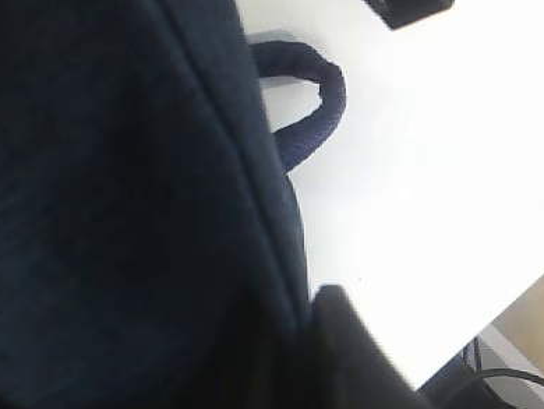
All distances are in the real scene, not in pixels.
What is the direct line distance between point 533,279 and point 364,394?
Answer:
32.0 centimeters
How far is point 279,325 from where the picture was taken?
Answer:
10.3 centimeters
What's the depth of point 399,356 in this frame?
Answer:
35.1 centimeters
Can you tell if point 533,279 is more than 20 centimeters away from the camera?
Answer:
Yes
